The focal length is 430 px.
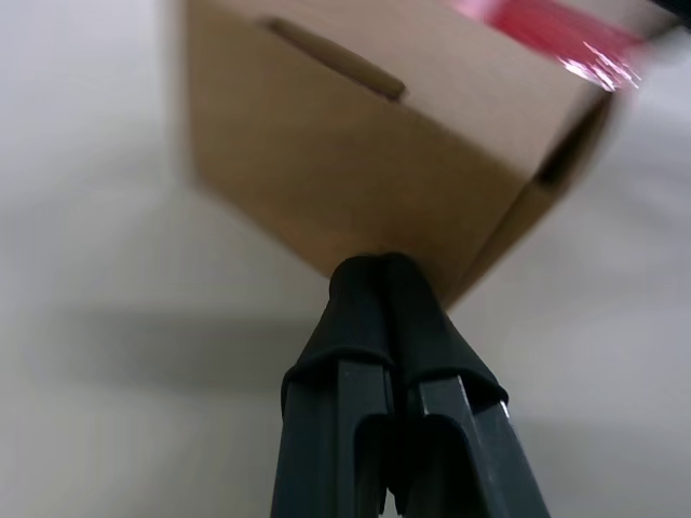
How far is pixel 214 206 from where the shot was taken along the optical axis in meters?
0.12

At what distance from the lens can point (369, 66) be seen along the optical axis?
7.7 cm

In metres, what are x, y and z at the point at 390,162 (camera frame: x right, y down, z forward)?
(0.009, -0.018, 0.080)

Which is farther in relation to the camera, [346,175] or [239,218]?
[239,218]

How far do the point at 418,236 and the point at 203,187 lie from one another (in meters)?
0.07

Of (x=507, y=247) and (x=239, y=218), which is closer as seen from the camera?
(x=507, y=247)

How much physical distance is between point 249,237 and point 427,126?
6.1 cm

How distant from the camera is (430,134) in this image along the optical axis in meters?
0.07

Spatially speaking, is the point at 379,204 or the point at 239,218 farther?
the point at 239,218

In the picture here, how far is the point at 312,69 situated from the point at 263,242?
0.165ft

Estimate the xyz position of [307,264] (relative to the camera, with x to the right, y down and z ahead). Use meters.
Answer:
(-0.010, 0.001, 0.113)

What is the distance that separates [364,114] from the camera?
0.08m

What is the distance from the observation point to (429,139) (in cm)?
7.3

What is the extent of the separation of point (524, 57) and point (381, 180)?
1.56 inches

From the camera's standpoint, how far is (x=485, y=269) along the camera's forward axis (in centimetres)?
9.0

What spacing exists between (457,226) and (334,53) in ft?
0.13

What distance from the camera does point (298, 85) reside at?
0.08 meters

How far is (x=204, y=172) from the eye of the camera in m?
0.12

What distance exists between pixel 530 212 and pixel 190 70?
0.08m

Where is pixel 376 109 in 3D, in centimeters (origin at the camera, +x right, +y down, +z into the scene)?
(0.6, -2.7, 7.7)

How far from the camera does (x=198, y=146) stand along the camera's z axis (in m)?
0.12
